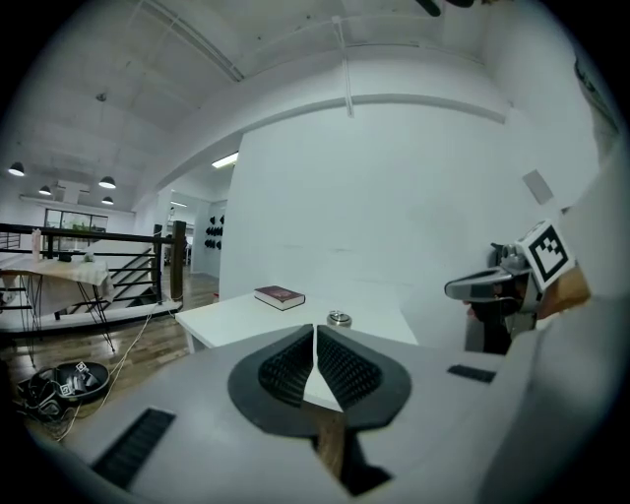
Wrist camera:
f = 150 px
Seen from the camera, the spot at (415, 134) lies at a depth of 27 in.
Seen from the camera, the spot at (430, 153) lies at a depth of 26 in.
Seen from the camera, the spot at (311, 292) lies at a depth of 35 in.
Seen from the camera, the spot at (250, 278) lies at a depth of 41 in.
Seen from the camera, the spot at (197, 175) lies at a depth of 139 in.
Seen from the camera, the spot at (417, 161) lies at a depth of 27 in.
